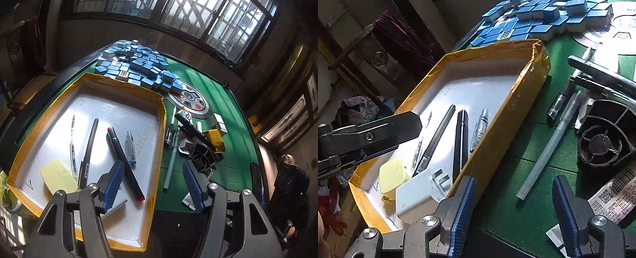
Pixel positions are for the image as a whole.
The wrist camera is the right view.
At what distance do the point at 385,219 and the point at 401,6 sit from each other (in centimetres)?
179.5

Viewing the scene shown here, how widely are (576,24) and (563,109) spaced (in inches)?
7.84

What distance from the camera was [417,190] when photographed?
0.709 feet

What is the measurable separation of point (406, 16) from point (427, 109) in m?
1.60

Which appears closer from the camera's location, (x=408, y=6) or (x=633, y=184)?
(x=633, y=184)

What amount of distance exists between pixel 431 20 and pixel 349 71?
3.619 feet

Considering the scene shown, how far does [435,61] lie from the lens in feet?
4.12

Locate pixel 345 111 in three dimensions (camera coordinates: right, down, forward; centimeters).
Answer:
(-99.2, -13.0, 132.0)

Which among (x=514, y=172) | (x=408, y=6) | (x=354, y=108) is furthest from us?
(x=408, y=6)

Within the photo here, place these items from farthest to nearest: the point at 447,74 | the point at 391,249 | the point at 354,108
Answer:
the point at 354,108
the point at 447,74
the point at 391,249

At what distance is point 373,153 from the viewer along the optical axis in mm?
114

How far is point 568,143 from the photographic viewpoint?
198 millimetres

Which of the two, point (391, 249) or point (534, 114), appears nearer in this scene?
point (391, 249)

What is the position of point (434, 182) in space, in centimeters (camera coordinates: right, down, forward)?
(-4.9, 5.9, 22.4)

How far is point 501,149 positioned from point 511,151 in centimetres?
2.4

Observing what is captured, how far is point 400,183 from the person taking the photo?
0.834 feet

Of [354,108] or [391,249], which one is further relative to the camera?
[354,108]

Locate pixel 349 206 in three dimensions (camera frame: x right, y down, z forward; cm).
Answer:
(-102.8, 59.4, 132.3)

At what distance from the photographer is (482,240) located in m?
0.17

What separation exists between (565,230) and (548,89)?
0.708ft

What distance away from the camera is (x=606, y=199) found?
5.19 inches

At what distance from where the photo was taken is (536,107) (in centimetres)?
25.5

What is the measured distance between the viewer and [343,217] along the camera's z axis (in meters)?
1.27
